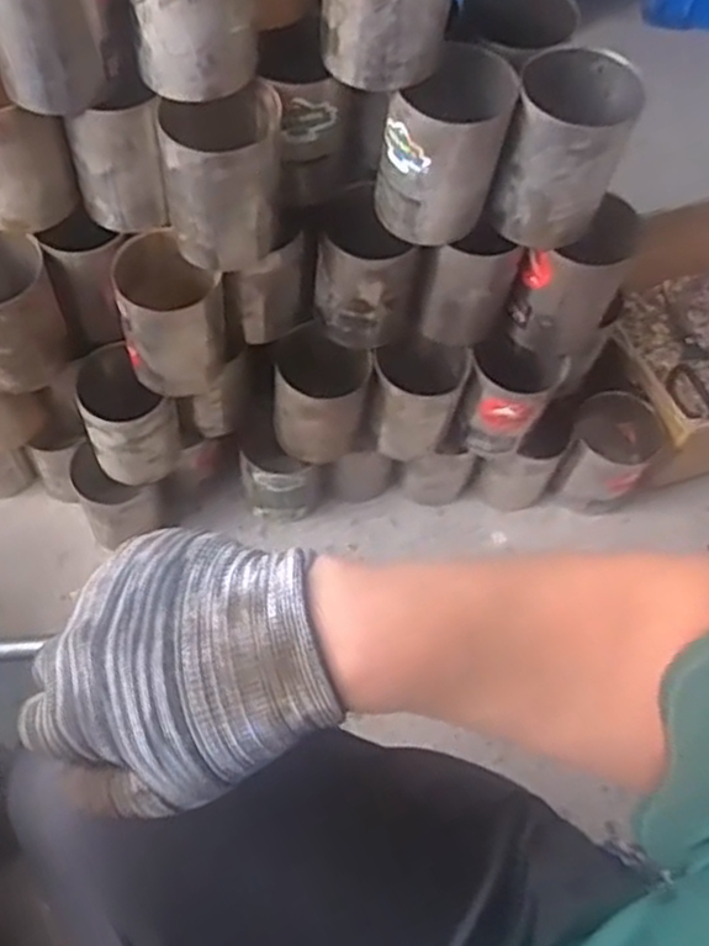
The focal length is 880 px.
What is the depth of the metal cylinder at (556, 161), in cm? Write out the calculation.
Edges: (593, 47), (541, 250)
Physical size ≈ 16.9 cm
Size in pixels = √((593 − 541)² + (250 − 47)²) = 210 px
Depth = focal length × physical size ÷ size in pixels = 880 × 16.9 ÷ 210 = 70.8 cm
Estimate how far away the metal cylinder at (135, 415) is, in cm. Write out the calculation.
Edges: (102, 347), (156, 483)
Physical size ≈ 14.5 cm
Size in pixels = √((156 − 102)² + (483 − 347)²) = 146 px
Depth = focal length × physical size ÷ size in pixels = 880 × 14.5 ÷ 146 = 87.4 cm
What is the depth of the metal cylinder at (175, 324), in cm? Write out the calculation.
Edges: (153, 231), (192, 396)
Physical size ≈ 15.4 cm
Size in pixels = √((192 − 153)² + (396 − 231)²) = 170 px
Depth = focal length × physical size ÷ size in pixels = 880 × 15.4 ÷ 170 = 79.7 cm
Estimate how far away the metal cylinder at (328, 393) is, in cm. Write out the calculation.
Edges: (310, 321), (310, 464)
Physical size ≈ 14.5 cm
Size in pixels = 464 − 321 = 143 px
Depth = focal length × physical size ÷ size in pixels = 880 × 14.5 ÷ 143 = 89.2 cm
